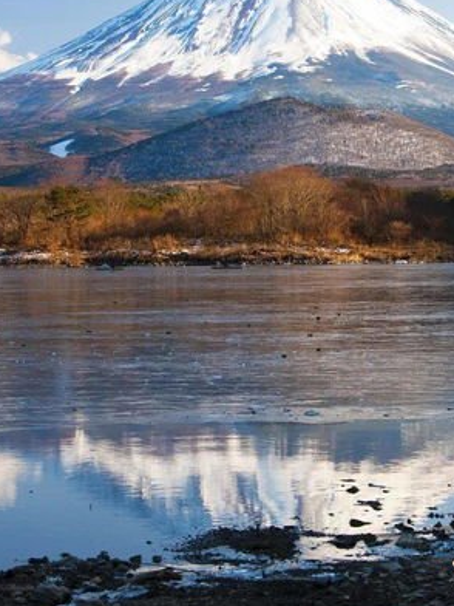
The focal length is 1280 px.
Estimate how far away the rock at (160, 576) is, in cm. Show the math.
Edges: (133, 582), (180, 573)
True span: about 29.5 cm
Apparent span = sqrt((180 - 133)^2 + (582 - 573)^2) = 48 px
Depth = focal length * true span / apparent span = 1280 * 29.5 / 48 = 786.7 cm
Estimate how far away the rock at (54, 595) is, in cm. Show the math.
Edges: (37, 591), (71, 597)
True span: about 20.2 cm
Apparent span = sqrt((71 - 37)^2 + (597 - 591)^2) = 35 px
Depth = focal length * true span / apparent span = 1280 * 20.2 / 35 = 738.7 cm
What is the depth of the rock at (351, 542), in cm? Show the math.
Edges: (330, 543), (377, 540)
True span: about 32.2 cm
Apparent span = sqrt((377 - 330)^2 + (543 - 540)^2) = 47 px
Depth = focal length * true span / apparent span = 1280 * 32.2 / 47 = 876.9 cm
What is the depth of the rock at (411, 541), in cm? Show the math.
Edges: (398, 537), (430, 545)
True span: about 21.9 cm
Apparent span = sqrt((430 - 398)^2 + (545 - 537)^2) = 33 px
Depth = focal length * true span / apparent span = 1280 * 21.9 / 33 = 849.5 cm
